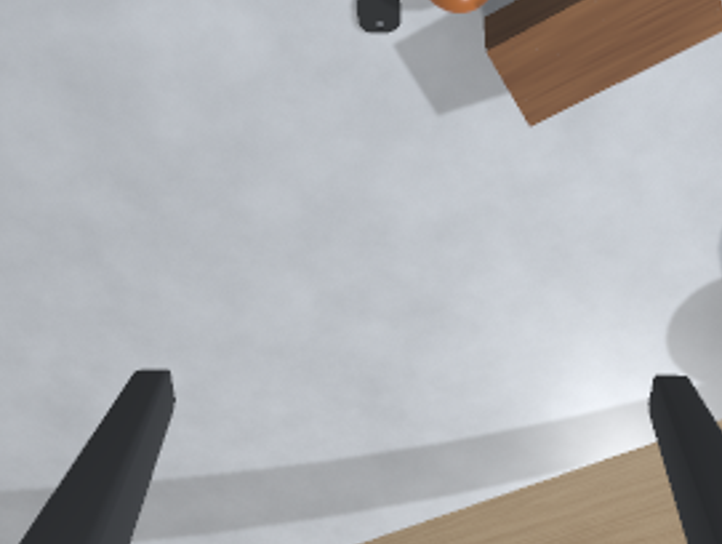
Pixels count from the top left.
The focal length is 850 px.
The camera's distance to the surface at (547, 401) comes out to 603 millimetres.
The key at (376, 4) is at a depth of 439 millimetres.
Relative to the camera, the block at (606, 22) sits at a depth of 387 millimetres.
Of the two, the surface at (171, 289) and the surface at (451, 142), the one nearest the camera is the surface at (451, 142).
The key at (376, 4) lies at a distance from the surface at (640, 116) of about 162 millimetres.
The straight-line distance between the block at (606, 22) and the surface at (368, 505) is 436 millimetres.
In terms of distance to the camera, between the surface at (368, 505) and the surface at (640, 116) the larger belongs to the surface at (368, 505).
The camera depth at the surface at (166, 417) is 154 millimetres.
